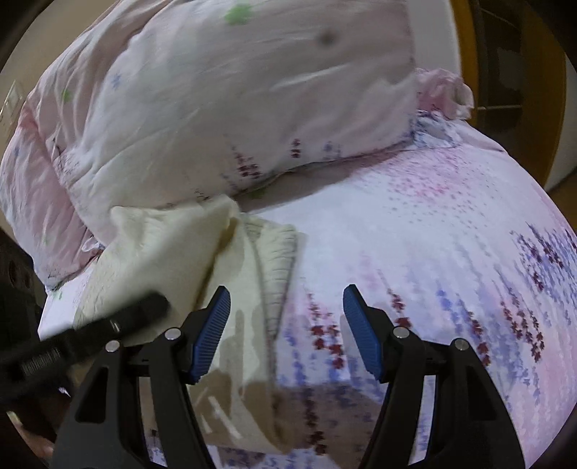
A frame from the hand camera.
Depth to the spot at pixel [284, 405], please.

120 millimetres

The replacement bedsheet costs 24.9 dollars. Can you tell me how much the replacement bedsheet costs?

The replacement bedsheet costs 24.9 dollars.

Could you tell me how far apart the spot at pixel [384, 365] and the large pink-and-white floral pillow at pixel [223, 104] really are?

201 millimetres

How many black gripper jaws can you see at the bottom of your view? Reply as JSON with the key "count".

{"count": 2}

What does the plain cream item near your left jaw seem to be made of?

soft fabric

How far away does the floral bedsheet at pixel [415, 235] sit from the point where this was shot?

169 millimetres

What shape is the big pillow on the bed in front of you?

puffy, rounded rectangle

